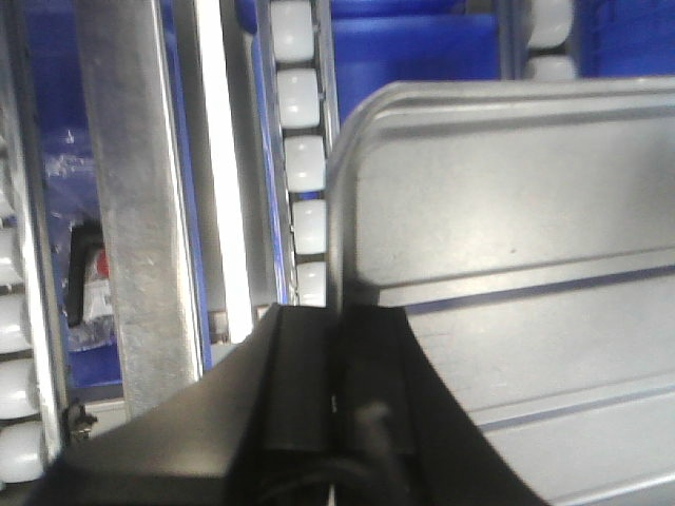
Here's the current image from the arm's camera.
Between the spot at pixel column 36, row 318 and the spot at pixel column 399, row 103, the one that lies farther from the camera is the spot at pixel column 36, row 318.
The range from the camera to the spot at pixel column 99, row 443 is 6 cm.
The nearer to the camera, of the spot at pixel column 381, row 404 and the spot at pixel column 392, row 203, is the spot at pixel column 381, row 404.
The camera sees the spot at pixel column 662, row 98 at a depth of 14 cm.
